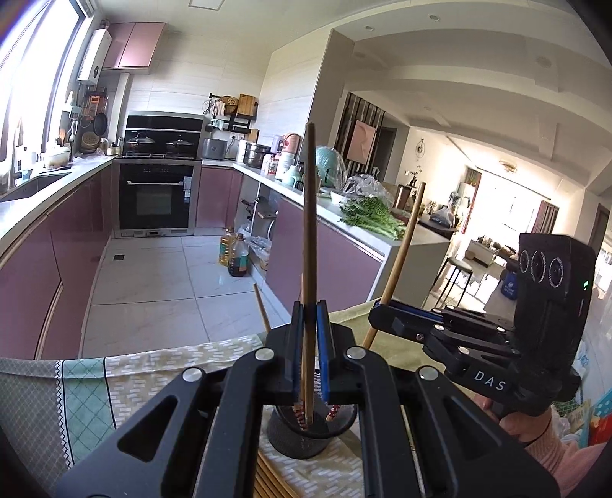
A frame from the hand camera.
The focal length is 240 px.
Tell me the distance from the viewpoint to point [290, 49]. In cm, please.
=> 177.6
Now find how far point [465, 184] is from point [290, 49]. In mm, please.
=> 6098
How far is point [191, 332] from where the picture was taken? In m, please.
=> 1.153
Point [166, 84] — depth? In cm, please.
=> 170.6
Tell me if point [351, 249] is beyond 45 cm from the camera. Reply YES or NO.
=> YES.
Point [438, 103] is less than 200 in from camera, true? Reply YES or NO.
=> YES.
